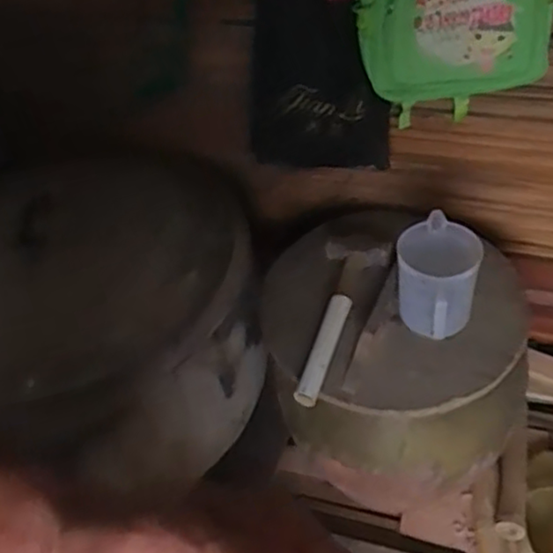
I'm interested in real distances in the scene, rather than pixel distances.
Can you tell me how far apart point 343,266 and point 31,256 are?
0.507 metres

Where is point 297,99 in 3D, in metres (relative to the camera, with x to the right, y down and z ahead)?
(0.033, -0.279, 1.058)

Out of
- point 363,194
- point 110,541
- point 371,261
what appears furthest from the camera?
point 363,194

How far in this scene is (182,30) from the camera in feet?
3.625

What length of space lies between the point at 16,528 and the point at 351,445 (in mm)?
858

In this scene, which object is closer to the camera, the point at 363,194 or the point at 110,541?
the point at 110,541

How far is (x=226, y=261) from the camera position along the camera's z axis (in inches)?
42.05

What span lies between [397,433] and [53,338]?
1.780 feet

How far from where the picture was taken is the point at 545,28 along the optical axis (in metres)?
0.941

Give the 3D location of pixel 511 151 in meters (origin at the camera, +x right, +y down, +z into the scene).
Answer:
(0.391, -0.209, 1.133)

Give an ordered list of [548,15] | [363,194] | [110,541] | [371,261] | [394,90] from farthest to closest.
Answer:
1. [363,194]
2. [371,261]
3. [394,90]
4. [548,15]
5. [110,541]

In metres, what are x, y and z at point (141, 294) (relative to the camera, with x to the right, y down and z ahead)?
(-0.211, 0.028, 1.059)

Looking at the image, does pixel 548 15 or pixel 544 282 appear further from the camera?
pixel 544 282

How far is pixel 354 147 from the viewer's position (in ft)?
3.679

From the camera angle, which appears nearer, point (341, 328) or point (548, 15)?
point (548, 15)

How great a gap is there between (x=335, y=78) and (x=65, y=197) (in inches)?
18.43

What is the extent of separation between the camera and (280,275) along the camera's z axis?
3.884 feet

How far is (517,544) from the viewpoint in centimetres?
122.8

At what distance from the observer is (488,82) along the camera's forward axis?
1004mm

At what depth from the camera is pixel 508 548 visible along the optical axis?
1.231 meters

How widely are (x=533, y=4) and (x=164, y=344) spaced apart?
2.359 ft

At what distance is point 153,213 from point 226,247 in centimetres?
13.1

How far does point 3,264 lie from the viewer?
40.70 inches
